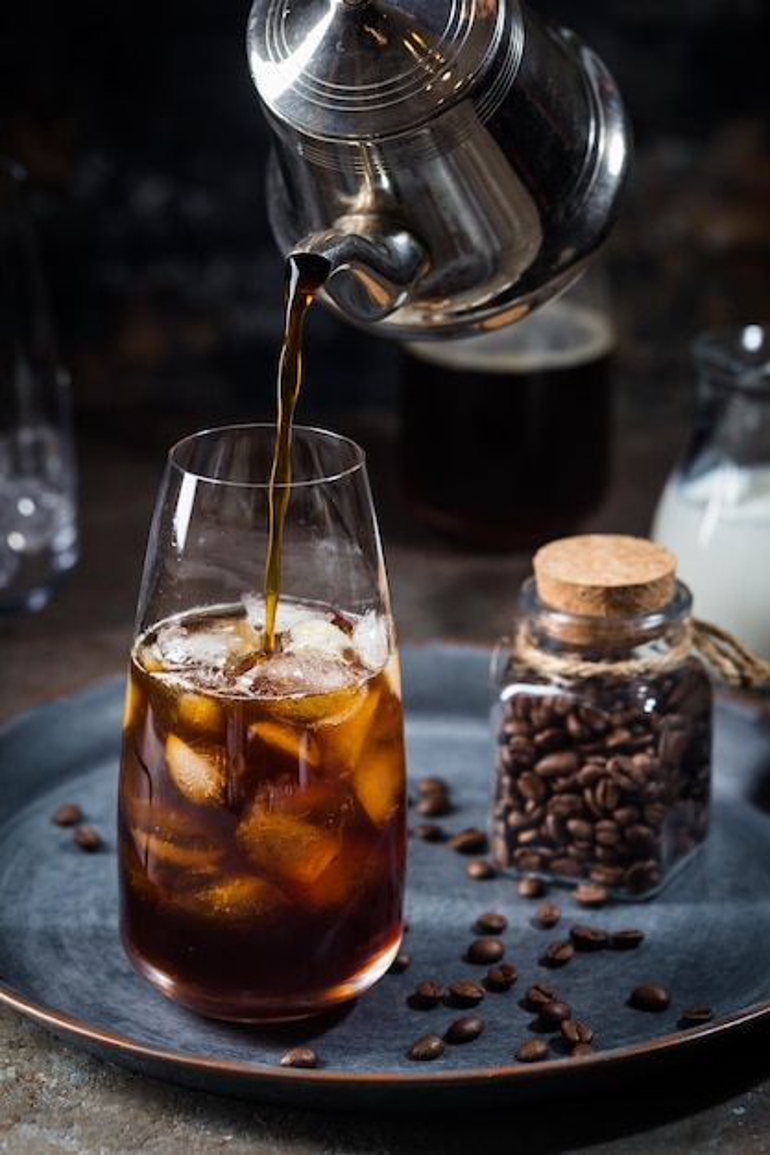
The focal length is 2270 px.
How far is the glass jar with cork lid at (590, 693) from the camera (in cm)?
62.7
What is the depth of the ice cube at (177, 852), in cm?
55.1
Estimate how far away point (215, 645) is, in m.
0.559
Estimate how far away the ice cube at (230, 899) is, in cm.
54.7
